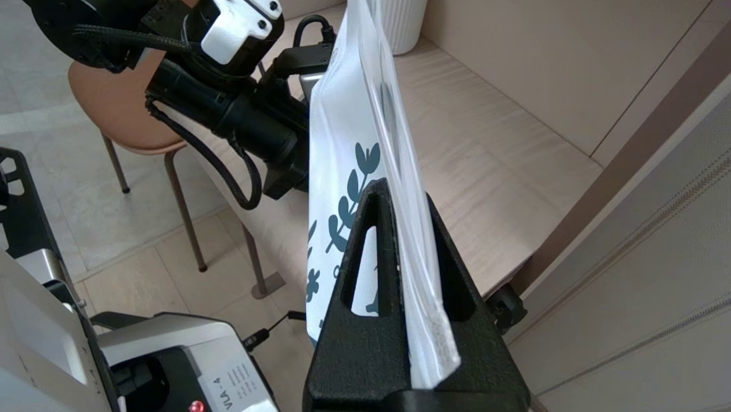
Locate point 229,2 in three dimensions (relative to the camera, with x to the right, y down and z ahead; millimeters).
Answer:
(-90, -135, 269)

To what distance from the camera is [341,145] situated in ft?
0.542

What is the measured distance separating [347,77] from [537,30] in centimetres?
41.0

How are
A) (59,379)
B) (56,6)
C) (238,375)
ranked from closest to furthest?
1. (56,6)
2. (59,379)
3. (238,375)

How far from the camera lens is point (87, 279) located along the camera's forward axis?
1146 mm

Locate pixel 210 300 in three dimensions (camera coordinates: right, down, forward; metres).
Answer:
(-0.429, 0.263, 1.129)

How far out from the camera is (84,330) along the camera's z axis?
0.486 meters

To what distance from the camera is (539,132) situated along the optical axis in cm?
50.9

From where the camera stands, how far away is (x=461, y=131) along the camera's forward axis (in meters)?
0.497

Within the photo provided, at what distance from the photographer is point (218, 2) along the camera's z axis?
0.265 meters

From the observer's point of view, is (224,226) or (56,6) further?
(224,226)

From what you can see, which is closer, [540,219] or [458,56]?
[540,219]

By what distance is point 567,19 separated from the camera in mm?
446

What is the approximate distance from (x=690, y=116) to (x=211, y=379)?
812mm

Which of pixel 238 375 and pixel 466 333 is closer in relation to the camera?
pixel 466 333

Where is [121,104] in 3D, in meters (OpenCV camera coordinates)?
(-0.555, -0.231, 0.918)

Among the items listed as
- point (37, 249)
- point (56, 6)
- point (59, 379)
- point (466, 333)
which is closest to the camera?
point (466, 333)

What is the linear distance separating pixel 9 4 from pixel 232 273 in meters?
1.947

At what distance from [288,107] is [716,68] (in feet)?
0.911

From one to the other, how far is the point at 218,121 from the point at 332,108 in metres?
0.180

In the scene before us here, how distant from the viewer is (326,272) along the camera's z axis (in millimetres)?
153

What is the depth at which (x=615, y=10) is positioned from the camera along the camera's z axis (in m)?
0.404

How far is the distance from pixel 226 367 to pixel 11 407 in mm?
537
